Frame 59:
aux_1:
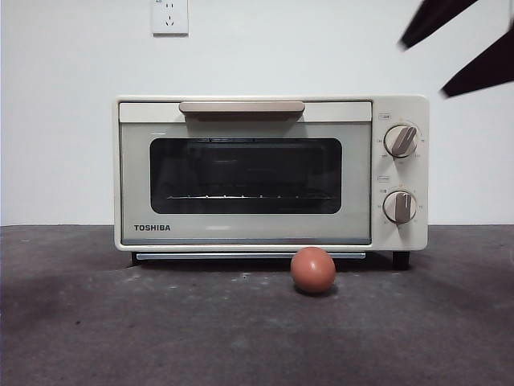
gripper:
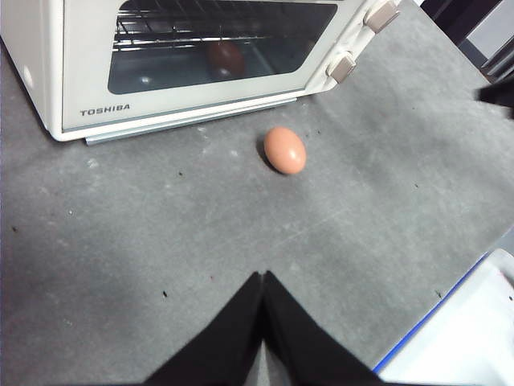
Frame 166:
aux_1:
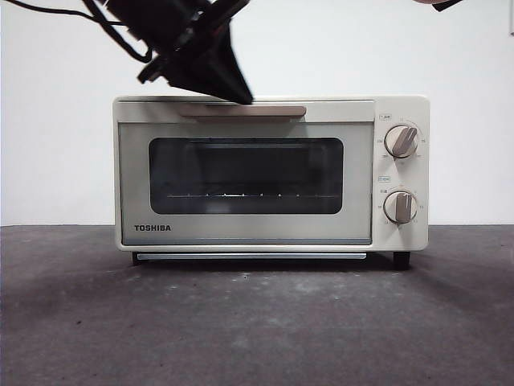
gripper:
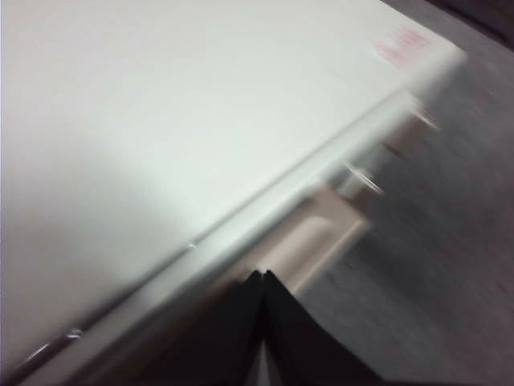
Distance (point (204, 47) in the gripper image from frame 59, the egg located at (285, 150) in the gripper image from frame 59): 15 centimeters
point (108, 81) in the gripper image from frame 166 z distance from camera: 17 centimeters
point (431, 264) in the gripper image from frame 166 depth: 37 centimeters
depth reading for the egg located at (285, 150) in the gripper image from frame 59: 41 centimeters
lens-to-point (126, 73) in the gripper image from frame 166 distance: 17 centimeters
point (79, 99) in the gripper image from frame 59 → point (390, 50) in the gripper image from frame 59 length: 63 centimeters
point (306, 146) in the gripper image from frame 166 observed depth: 15 centimeters
